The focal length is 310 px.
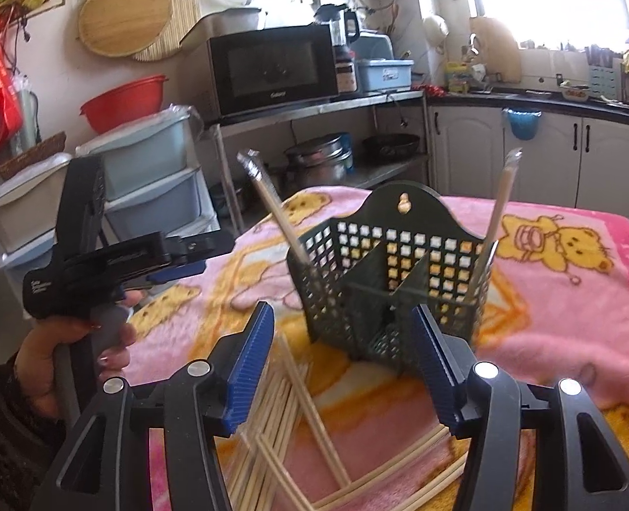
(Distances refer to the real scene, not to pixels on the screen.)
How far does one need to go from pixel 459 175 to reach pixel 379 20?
3.730 feet

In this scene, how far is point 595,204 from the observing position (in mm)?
964

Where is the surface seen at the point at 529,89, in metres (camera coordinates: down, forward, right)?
(-1.032, 1.343, 1.335)

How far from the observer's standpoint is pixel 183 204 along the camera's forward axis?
840mm

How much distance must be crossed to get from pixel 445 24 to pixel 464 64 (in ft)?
1.129

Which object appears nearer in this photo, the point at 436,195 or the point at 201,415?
the point at 201,415

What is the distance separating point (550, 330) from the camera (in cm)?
25.3

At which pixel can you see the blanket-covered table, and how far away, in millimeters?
(593, 316), 241 millimeters

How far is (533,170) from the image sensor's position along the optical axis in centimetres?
115.9

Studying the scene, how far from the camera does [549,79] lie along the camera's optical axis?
1205 mm

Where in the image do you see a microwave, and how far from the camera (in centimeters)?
(276,68), 80.0 centimeters

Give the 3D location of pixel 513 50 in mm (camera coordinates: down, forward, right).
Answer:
(-1286, 1277, 1230)

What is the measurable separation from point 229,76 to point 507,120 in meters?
1.249

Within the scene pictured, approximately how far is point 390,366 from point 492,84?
6.516 ft

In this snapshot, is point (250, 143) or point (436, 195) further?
point (250, 143)

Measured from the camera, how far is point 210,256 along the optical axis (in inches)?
8.40

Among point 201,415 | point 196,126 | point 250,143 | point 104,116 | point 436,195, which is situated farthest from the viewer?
point 250,143

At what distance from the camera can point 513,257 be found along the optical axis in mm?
380

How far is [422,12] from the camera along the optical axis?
1.348m
